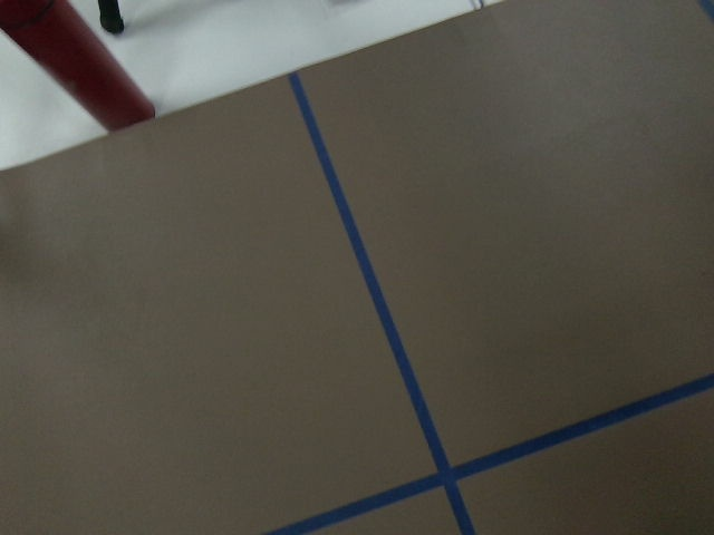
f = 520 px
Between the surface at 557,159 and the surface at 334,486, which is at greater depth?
The surface at 557,159.
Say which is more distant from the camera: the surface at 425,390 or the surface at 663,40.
Farther: the surface at 663,40
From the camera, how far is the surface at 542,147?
Roughly 46.7 cm from the viewpoint.
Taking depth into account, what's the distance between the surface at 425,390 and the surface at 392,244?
My estimate is 12.7 cm.
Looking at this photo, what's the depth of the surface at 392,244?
I'd say 45.2 cm.
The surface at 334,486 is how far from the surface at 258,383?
10.1 cm or so.
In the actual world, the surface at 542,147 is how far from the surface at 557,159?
My estimate is 1.7 cm.
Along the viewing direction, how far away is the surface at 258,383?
It's about 42.7 cm away.
